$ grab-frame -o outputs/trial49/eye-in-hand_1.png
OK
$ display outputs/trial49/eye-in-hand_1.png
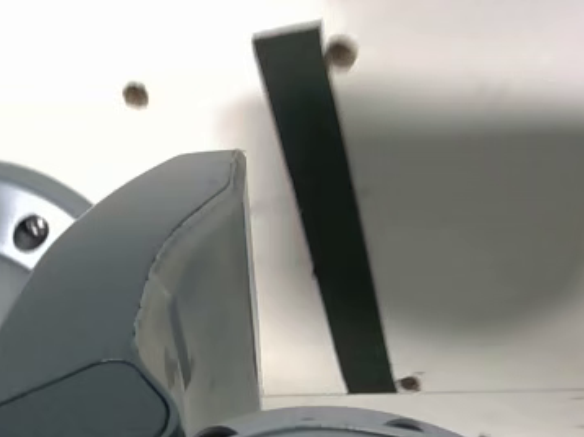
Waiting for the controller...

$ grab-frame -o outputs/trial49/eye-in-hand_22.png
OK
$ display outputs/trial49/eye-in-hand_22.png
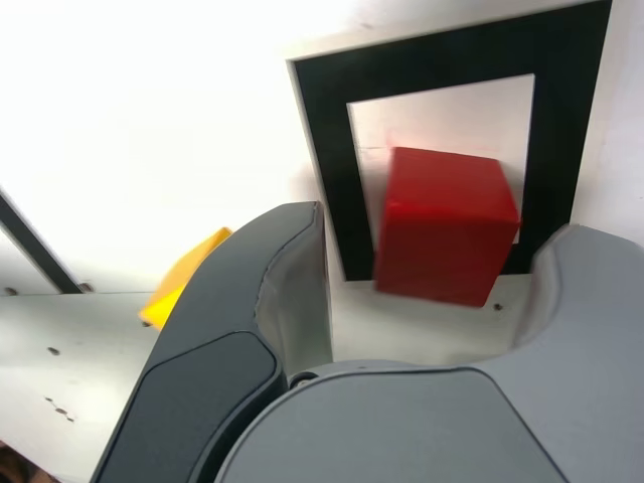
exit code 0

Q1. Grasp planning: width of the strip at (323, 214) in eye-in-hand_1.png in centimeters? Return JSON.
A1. {"answer_cm": 1.9}

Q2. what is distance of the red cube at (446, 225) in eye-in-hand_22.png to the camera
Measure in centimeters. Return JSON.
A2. {"answer_cm": 12.0}

